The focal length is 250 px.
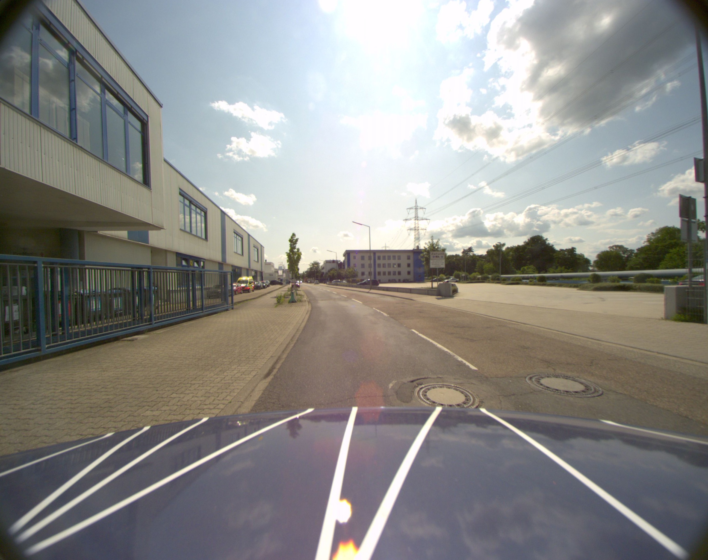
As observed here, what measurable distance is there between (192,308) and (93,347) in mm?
4211

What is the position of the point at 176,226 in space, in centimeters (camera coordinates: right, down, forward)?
(-1411, -441, 1966)

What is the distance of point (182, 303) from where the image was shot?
30.2 ft

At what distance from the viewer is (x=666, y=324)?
665 cm

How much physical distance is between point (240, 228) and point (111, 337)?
37039 mm

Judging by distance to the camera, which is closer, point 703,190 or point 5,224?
point 703,190

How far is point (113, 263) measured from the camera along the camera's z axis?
44.3 ft

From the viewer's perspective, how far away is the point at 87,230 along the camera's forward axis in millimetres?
11176

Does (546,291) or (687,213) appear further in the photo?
(546,291)

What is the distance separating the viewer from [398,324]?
869 centimetres

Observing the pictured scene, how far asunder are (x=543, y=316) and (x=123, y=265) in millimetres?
20773

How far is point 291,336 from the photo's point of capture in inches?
304

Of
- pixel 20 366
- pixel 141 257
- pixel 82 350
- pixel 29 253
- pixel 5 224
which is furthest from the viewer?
pixel 141 257

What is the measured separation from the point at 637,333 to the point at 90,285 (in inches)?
532

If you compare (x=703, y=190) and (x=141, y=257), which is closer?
(x=703, y=190)

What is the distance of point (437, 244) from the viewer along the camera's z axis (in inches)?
836

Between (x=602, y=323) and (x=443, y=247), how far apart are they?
14.8 meters

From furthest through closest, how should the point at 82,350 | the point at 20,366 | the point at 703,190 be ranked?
the point at 703,190 > the point at 82,350 > the point at 20,366

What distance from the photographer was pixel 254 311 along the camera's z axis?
13.3 m

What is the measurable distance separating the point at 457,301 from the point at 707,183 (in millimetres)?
9577

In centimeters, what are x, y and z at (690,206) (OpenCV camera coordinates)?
(889, -203, 659)

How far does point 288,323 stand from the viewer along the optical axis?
996 centimetres

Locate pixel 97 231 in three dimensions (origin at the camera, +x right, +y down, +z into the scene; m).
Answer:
(-11.86, -2.35, 11.41)
